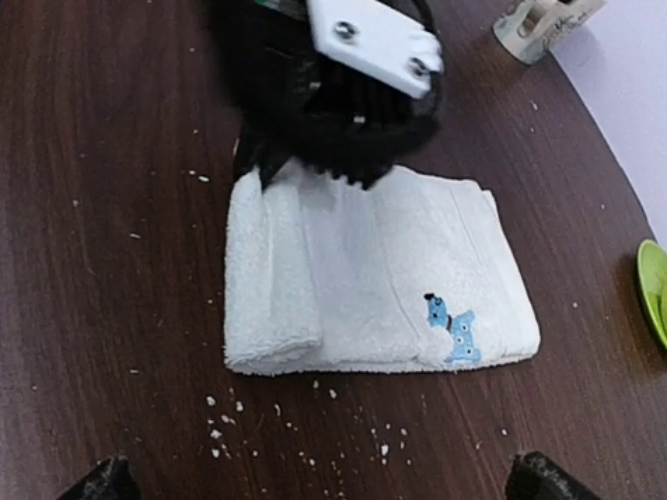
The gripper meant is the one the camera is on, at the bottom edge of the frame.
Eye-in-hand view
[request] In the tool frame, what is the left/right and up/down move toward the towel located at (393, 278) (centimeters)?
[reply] right by 3.9, down by 3.9
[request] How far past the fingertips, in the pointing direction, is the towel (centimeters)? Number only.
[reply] 16.4
